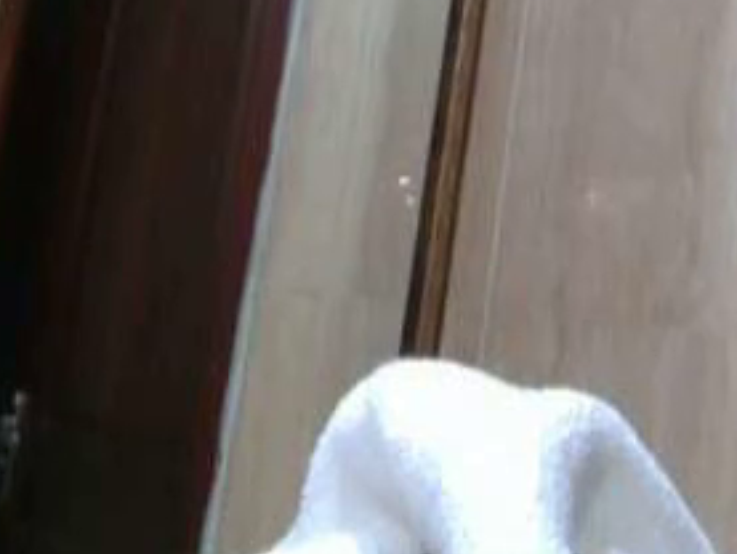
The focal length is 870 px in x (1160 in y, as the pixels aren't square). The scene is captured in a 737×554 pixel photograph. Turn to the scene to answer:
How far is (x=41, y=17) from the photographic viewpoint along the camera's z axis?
1525 mm

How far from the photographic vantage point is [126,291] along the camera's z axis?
4.210ft

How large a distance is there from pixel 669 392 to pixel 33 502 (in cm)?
97.5

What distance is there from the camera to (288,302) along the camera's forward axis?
3.421 ft

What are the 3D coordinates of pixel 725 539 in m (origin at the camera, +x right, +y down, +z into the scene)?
(0.288, 0.159, 0.668)

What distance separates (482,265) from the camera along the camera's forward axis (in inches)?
34.25

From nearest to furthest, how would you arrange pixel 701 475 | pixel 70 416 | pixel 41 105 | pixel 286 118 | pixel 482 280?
pixel 701 475, pixel 482 280, pixel 286 118, pixel 70 416, pixel 41 105

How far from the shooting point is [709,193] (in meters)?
0.740

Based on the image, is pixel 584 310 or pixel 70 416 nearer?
pixel 584 310

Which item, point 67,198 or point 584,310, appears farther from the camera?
point 67,198

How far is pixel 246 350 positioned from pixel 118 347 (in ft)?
0.874

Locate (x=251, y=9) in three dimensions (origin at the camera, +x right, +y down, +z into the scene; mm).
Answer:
(-157, -272, 1197)

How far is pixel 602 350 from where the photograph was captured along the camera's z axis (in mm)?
774

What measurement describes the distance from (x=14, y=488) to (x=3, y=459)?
8.1 centimetres

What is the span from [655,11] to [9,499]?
3.688 feet

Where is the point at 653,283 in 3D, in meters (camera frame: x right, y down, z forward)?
(0.257, 0.005, 0.756)

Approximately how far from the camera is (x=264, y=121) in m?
1.131

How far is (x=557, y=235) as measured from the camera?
32.56 inches

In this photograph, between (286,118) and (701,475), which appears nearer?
(701,475)

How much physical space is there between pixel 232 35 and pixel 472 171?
0.437 meters

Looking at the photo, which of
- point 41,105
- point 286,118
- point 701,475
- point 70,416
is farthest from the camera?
point 41,105

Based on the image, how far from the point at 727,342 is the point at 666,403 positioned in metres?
0.065

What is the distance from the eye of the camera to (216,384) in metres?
1.047
